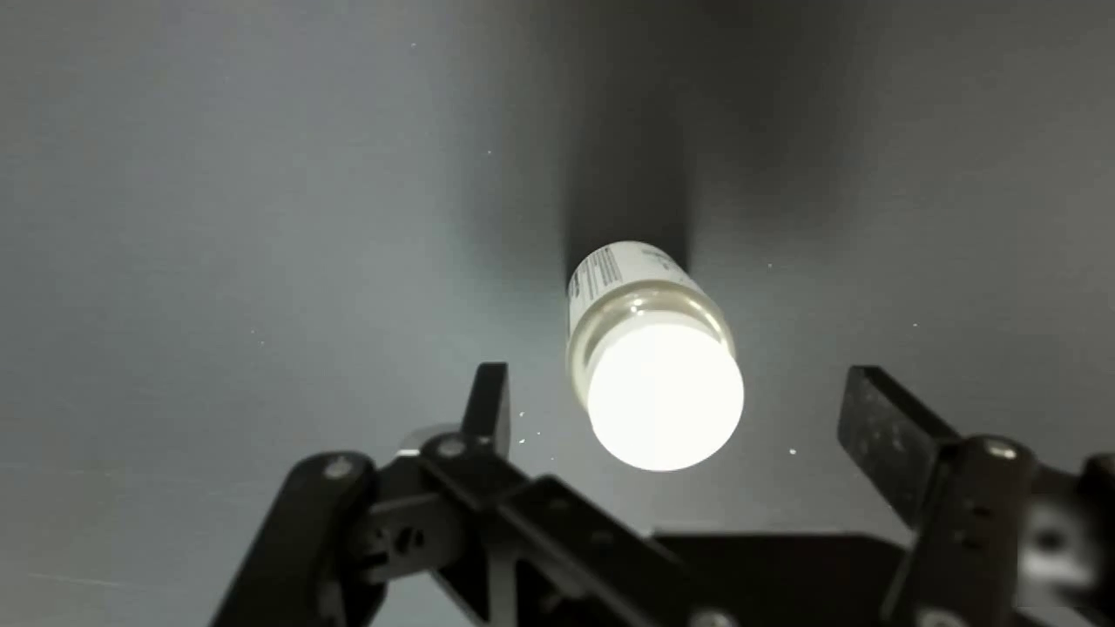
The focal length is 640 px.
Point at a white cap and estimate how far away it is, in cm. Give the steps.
Position in the image: (664, 399)
Edge pixels: (661, 471), (669, 311)
Size in the image = √((669 - 661)² + (471 - 311)²) = 160 px
Actual size ≈ 4.3 cm
Depth = focal length × actual size / size in the image = 640 × 4.3 / 160 = 17.2 cm
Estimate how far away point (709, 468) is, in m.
0.294
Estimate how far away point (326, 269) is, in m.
0.266
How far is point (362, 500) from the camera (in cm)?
10.4
